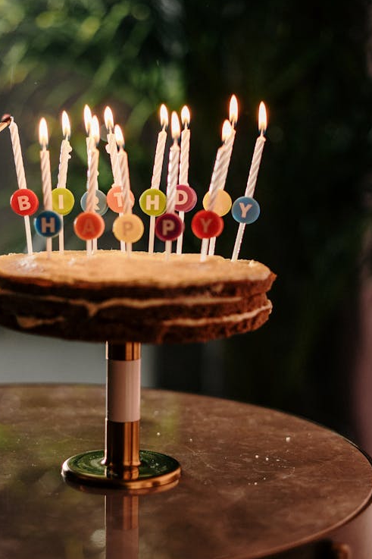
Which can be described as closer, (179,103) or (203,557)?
(203,557)

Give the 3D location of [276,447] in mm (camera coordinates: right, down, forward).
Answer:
(105, 194, 1102)

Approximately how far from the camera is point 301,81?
8.08 feet

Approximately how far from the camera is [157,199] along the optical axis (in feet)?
3.45

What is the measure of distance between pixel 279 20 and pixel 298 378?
0.86 metres

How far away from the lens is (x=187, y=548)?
793mm

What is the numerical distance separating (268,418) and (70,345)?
363 cm

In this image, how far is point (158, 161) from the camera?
110cm

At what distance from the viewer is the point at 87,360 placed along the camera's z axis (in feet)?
14.8

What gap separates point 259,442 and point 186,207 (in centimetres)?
29

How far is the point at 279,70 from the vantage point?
84.7 inches

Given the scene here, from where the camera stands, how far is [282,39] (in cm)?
217

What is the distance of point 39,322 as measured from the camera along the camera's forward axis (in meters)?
0.90

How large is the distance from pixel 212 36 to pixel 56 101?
2694 millimetres

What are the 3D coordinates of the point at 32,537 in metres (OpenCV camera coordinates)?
(-0.13, 0.22, 0.82)

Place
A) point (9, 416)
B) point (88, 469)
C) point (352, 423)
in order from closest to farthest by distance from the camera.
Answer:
1. point (88, 469)
2. point (9, 416)
3. point (352, 423)

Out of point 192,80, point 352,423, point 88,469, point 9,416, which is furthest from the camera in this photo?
point 352,423

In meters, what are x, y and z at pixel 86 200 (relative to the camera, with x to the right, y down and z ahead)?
(-0.11, -0.09, 1.06)

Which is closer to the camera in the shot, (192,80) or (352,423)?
(192,80)

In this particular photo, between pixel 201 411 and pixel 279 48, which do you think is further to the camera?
pixel 279 48

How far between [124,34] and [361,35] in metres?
0.57

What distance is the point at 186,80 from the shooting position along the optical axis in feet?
6.94

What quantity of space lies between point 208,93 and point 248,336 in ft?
1.87
